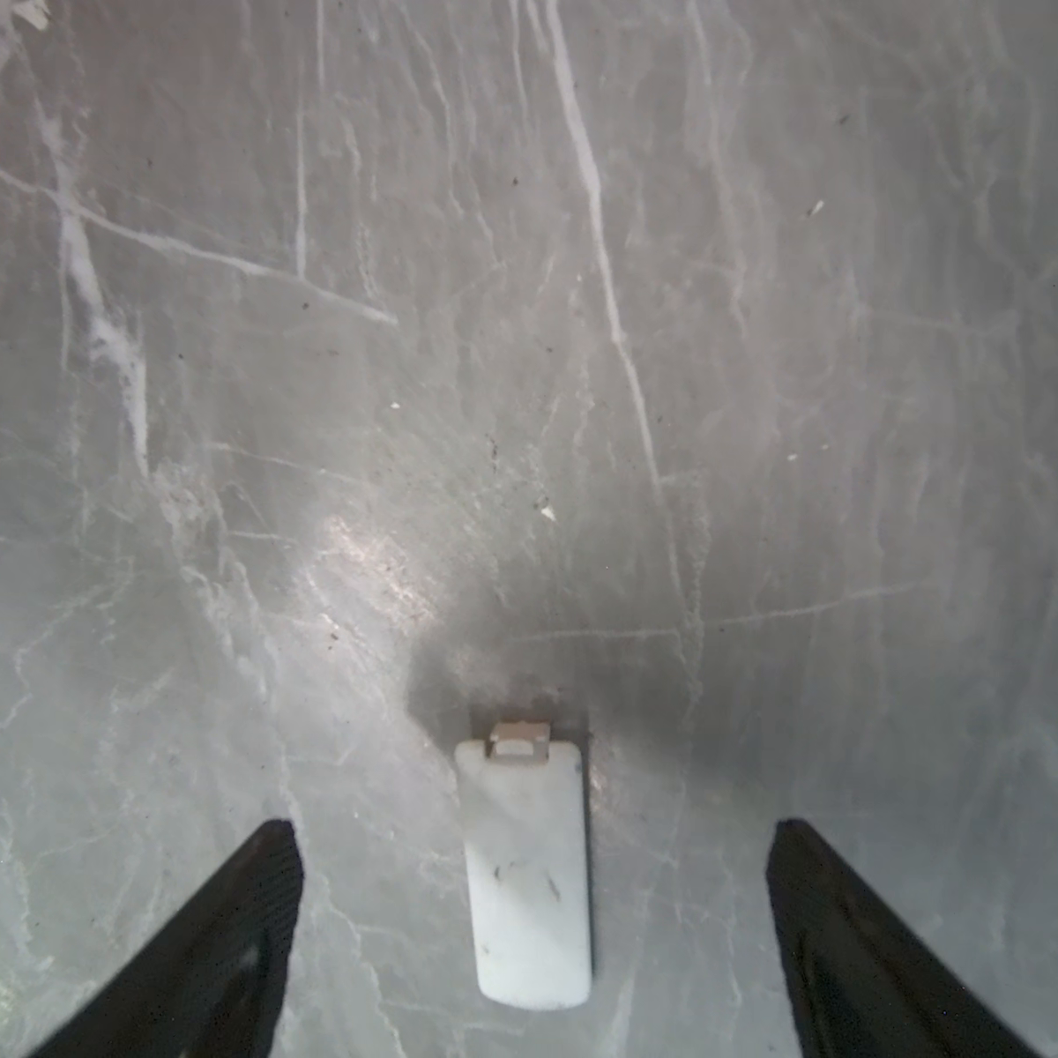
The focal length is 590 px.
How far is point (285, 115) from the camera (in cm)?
11.3
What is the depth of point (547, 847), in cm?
11.9
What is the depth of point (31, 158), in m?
0.120
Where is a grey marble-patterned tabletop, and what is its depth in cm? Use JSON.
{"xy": [368, 558], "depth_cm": 12.3}
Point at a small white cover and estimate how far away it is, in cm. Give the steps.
Location: (529, 897)
Edge pixels: (516, 722), (537, 1011)
Size in the image = √((537 - 516)² + (1011 - 722)²) = 290 px
Physical size ≈ 6.2 cm
Distance from the camera = focal length · physical size / size in the image = 590 · 6.2 / 290 = 12.6 cm
